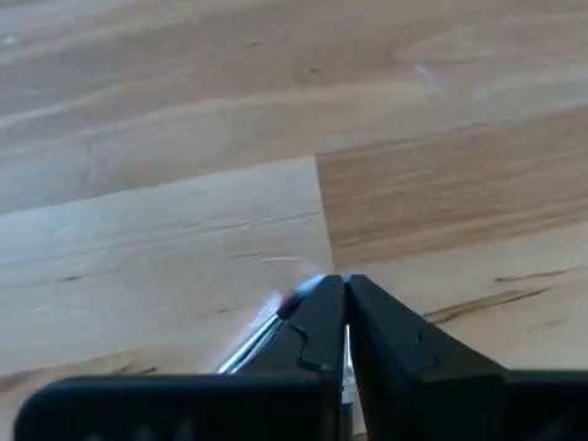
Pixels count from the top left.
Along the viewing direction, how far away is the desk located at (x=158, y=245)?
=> approximately 100 mm
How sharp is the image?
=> Soft and slightly blurry
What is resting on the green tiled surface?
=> The surface isn't green tile; it's light brown wood.
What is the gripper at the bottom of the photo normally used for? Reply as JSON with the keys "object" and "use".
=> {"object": "gripper", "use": "grasping and holding things"}
